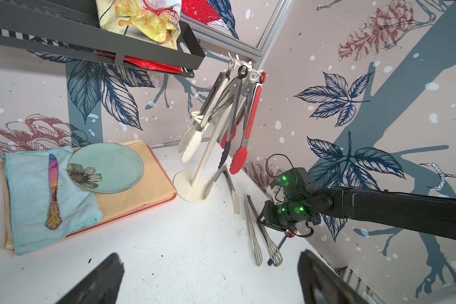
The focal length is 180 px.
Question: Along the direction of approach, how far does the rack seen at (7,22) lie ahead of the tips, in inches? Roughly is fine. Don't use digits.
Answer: Nine inches.

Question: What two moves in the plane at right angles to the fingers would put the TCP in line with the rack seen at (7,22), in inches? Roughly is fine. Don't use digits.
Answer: Left by ten inches, then up by five inches.

